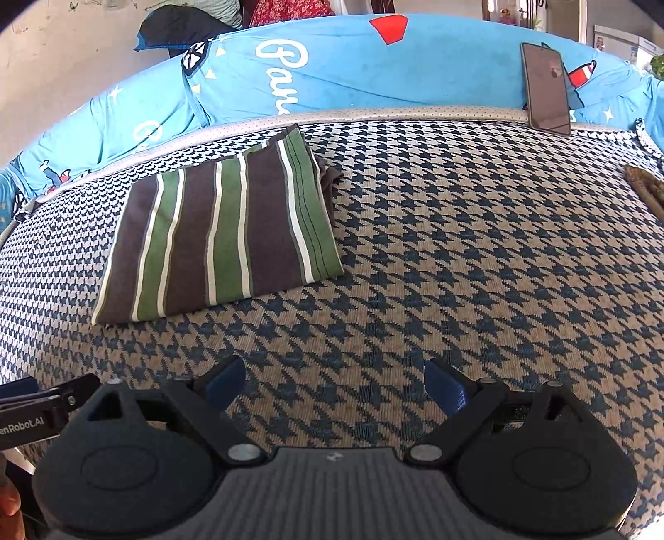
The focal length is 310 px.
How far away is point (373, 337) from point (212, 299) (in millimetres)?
126

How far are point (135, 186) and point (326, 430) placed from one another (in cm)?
34.9

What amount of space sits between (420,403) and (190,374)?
151 mm

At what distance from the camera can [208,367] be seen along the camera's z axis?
0.637ft

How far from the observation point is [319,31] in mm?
357

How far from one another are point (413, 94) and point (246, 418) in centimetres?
47.5

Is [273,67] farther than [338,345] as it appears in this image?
Yes

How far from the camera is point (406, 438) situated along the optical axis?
14.7 centimetres

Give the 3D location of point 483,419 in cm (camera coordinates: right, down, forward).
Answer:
(3.7, 3.3, 6.6)

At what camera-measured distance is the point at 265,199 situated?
10.87 inches

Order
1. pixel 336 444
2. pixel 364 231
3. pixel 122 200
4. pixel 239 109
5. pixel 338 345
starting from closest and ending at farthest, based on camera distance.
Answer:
pixel 336 444, pixel 338 345, pixel 364 231, pixel 122 200, pixel 239 109

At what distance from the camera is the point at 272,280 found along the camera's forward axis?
0.757 ft

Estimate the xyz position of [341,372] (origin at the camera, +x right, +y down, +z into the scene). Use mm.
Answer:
(4, 50, 180)

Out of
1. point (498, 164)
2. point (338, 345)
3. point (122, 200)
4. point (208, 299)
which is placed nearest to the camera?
point (338, 345)

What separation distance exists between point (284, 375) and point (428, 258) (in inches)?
5.36

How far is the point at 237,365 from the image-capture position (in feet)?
0.378

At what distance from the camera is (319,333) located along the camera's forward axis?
0.201 m

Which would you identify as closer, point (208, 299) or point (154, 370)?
point (154, 370)

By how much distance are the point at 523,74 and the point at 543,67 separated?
4.0 cm

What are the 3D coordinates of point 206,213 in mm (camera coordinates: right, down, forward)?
(-127, -75, 284)

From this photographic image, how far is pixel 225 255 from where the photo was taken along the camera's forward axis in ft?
0.791

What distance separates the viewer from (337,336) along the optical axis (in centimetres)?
19.8
